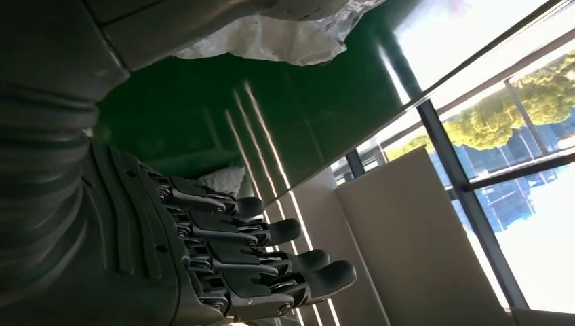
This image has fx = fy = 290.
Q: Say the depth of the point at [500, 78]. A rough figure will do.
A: Looks like 224cm.
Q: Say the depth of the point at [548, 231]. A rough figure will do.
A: Looks like 214cm.
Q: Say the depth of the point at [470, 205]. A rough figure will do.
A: Looks like 242cm.
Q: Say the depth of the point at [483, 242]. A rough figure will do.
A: Looks like 240cm.
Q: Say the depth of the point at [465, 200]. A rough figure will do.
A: Looks like 244cm.
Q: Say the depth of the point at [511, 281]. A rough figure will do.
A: Looks like 234cm.
